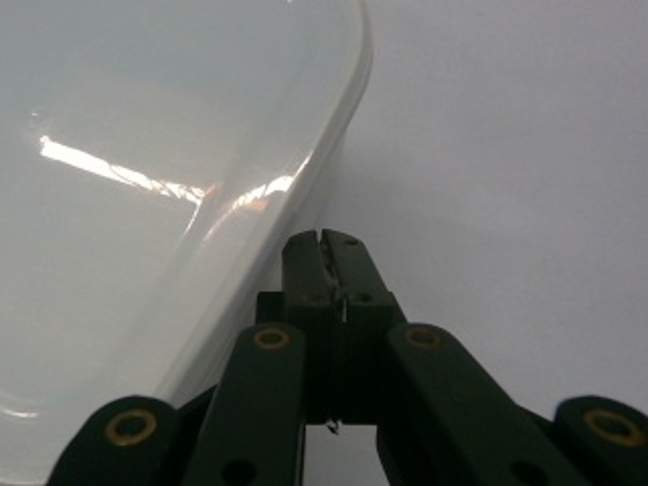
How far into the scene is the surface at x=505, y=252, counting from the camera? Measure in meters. 0.147 m.
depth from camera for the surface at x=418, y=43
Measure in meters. It's 0.162 m away.
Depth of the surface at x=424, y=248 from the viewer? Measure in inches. The surface at x=424, y=248 sits about 5.8 in away.
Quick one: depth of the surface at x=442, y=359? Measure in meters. 0.071 m, roughly.
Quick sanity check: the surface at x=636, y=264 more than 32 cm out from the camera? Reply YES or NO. NO
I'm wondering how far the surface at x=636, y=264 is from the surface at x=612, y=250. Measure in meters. I get 0.008 m.
